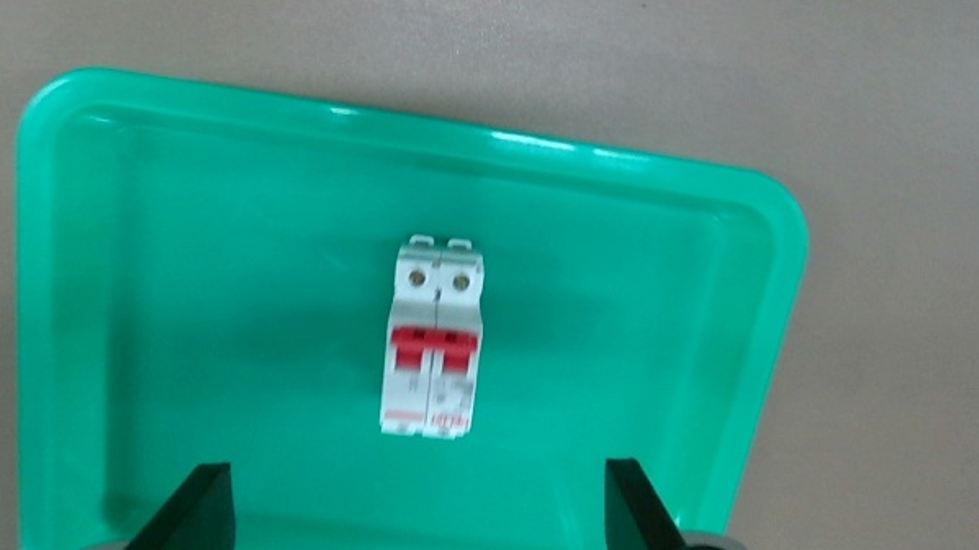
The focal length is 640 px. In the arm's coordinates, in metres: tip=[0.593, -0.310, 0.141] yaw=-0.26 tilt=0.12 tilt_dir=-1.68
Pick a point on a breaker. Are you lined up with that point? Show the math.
Breaker: at (434, 338)
Going straight down, the gripper lands at: (425, 358)
Offset right in the image ~ 0.003 m
Offset up in the image ~ 0.008 m
Image right, in the arm's axes = (cos(yaw), sin(yaw)) = (cos(-0.26), sin(-0.26)) = (0.966, -0.257)
Image up, in the arm's axes = (-sin(yaw), cos(yaw)) = (0.257, 0.966)
Move = offset right * image right + offset up * image up = 0.003 * (0.966, -0.257) + 0.008 * (0.257, 0.966) = (0.005, 0.007) m
New position = tip + move = (0.593, -0.310) + (0.005, 0.007) = (0.598, -0.303) m
Length of the move = sqrt(0.005**2 + 0.007**2) = 0.009 m
Lined up (within 0.02 m)? 0.009 < 0.02, so yes
